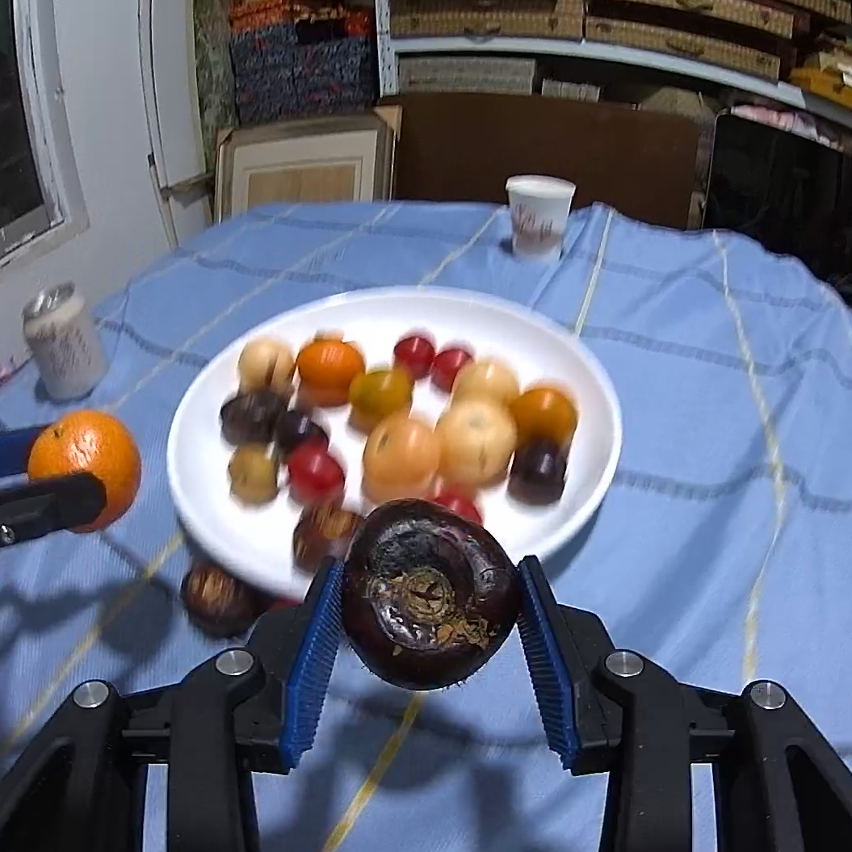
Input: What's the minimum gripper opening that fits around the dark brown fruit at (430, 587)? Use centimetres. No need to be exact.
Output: 4 centimetres
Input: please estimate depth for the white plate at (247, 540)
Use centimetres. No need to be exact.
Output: 23 centimetres
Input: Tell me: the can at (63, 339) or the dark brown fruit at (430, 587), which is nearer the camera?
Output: the dark brown fruit
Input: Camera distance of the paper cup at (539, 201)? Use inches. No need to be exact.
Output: 18 inches
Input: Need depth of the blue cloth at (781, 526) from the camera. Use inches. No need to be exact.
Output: 9 inches
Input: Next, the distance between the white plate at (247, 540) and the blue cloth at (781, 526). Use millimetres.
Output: 280 millimetres
